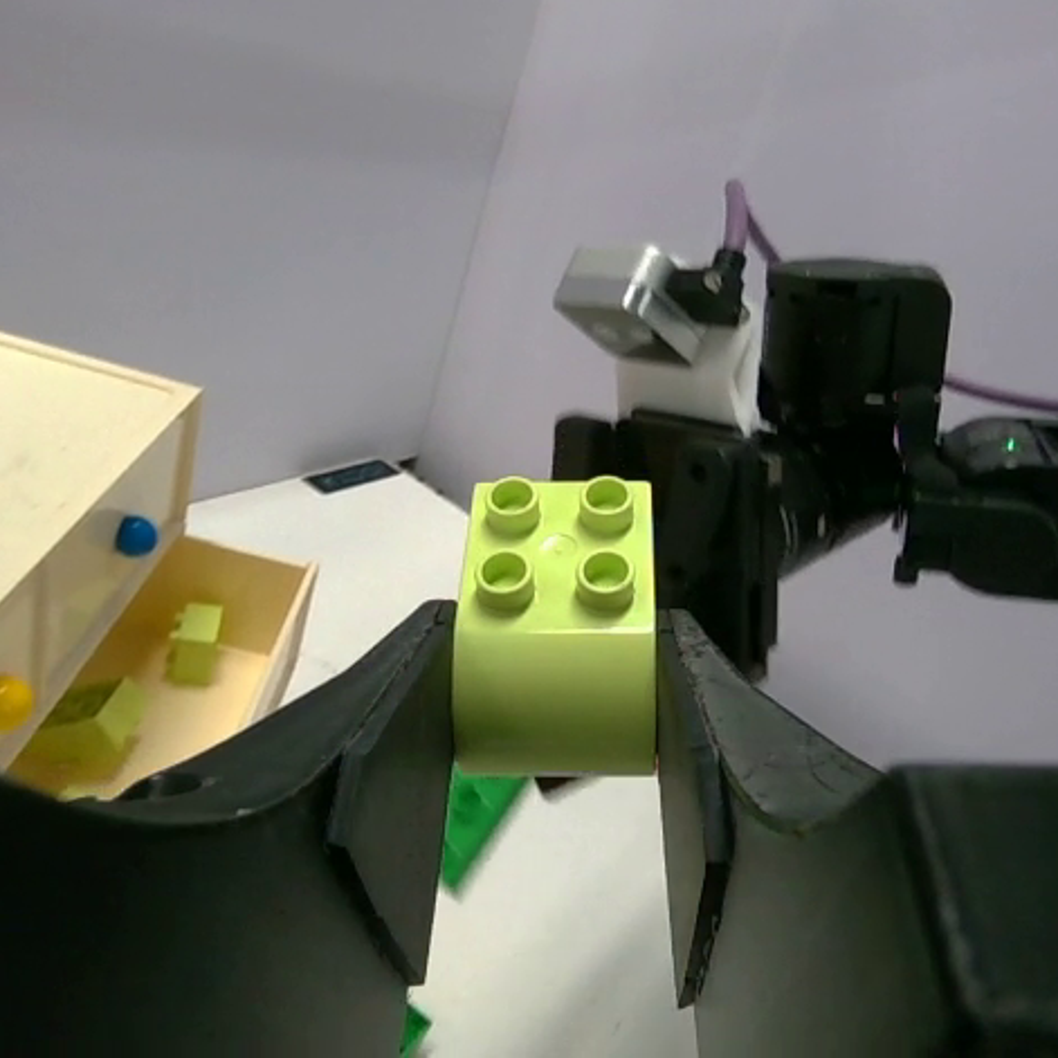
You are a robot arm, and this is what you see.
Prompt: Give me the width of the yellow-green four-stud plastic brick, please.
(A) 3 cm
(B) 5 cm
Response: (A) 3 cm

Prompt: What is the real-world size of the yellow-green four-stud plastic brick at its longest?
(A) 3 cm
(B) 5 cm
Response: (B) 5 cm

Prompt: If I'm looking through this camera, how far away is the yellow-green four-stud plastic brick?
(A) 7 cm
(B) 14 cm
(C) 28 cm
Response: (B) 14 cm

